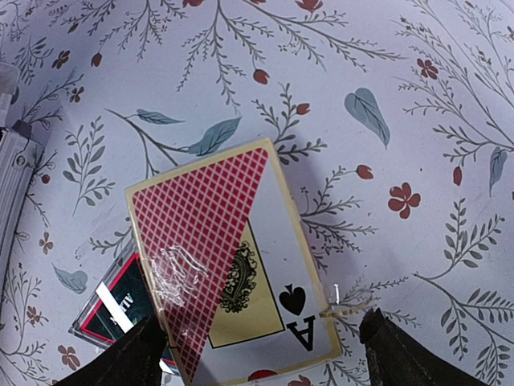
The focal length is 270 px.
How far must you still advance to be level with the flowered table cloth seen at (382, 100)? -> approximately 71 millimeters
To grab the flowered table cloth, do I steer left or right? -> right
